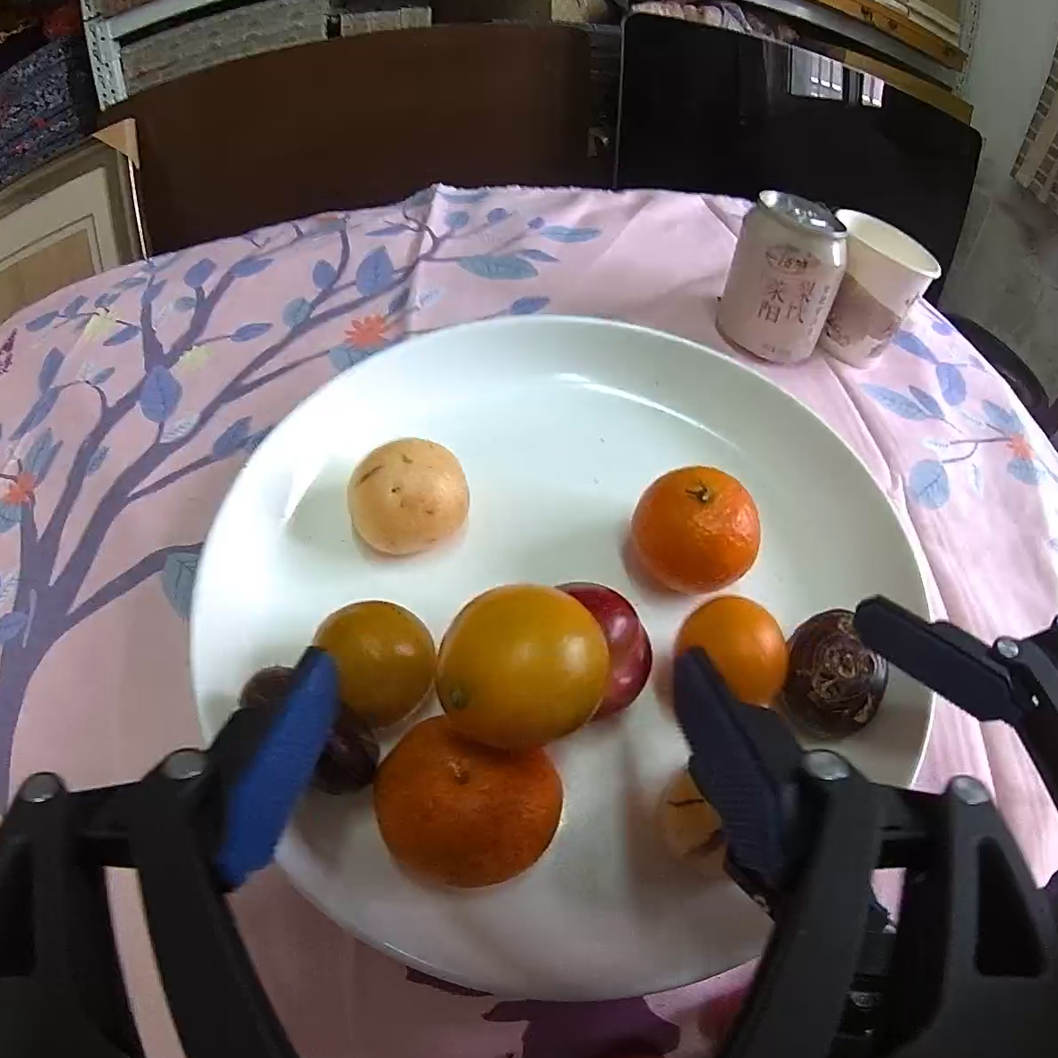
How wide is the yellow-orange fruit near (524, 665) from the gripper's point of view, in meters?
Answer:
0.036 m
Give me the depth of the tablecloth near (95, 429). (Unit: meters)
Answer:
It's 0.245 m away.
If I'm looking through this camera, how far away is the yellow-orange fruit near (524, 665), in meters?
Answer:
Maybe 0.103 m.
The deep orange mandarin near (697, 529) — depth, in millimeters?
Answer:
166 mm.
